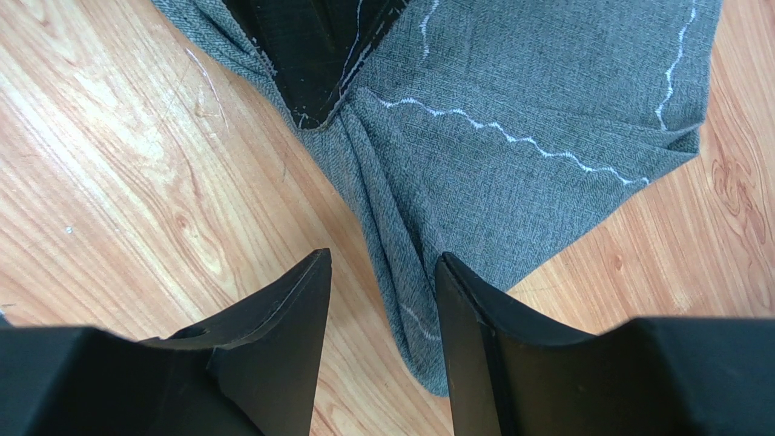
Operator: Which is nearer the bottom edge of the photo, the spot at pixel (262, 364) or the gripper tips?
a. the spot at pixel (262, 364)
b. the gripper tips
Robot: a
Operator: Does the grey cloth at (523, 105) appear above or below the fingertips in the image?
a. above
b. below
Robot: a
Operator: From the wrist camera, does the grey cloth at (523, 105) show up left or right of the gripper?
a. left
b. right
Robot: b
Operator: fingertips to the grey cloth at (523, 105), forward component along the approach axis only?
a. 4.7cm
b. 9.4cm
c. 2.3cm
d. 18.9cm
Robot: b
